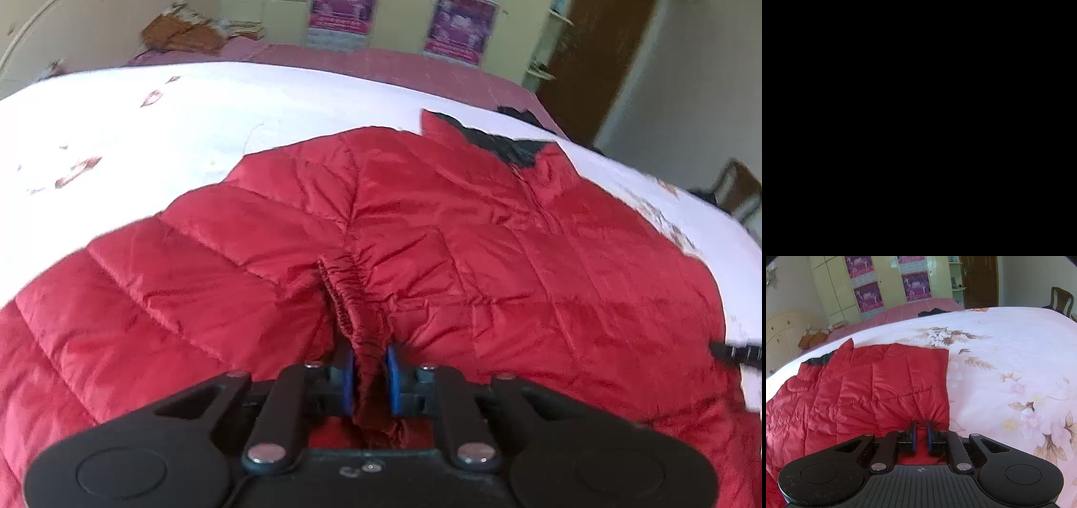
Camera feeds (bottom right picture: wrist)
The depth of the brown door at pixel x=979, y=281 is 6.2 ft.
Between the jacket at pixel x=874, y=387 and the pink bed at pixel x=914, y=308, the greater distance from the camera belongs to the pink bed.
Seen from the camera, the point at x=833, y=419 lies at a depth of 0.6 ft.
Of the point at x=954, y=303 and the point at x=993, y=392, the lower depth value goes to the point at x=993, y=392.
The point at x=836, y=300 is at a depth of 5.1 ft.
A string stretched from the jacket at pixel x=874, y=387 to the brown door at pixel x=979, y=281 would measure 9.2 ft.
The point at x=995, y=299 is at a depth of 7.1 ft.
